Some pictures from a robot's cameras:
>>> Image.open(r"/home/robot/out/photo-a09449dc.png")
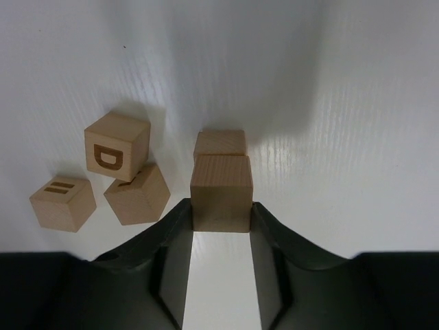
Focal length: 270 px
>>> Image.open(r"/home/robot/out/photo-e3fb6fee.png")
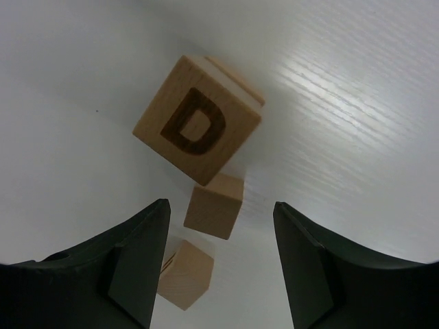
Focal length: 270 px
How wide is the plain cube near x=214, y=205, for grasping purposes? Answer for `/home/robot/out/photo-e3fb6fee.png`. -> 2.9 centimetres.
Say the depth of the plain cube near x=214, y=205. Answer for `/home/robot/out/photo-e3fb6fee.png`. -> 15.9 centimetres.
